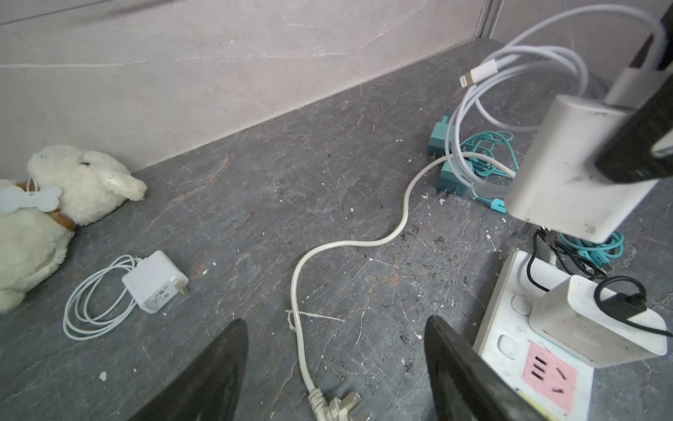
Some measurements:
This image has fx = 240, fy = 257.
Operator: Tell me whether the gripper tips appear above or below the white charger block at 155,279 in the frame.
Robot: Below.
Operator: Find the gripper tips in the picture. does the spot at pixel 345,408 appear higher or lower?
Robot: Lower.
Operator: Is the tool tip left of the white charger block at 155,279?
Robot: Nope.
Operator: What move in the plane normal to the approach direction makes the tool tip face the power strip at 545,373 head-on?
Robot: 17.7 cm to the right, 12.5 cm down.
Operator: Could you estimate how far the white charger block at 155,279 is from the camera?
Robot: Approximately 28.2 cm.
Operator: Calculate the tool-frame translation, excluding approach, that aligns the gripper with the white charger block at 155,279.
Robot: 21.4 cm to the left, 12.0 cm down.
